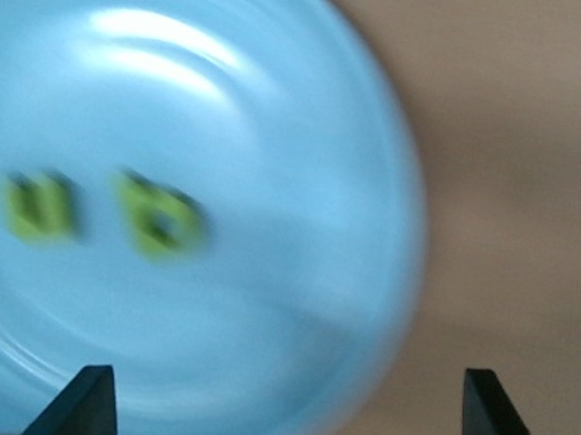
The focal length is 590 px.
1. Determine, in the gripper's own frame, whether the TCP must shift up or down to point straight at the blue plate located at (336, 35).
Up.
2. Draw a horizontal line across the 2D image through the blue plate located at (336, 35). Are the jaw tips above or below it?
Below.
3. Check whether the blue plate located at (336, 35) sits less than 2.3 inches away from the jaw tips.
Nope.
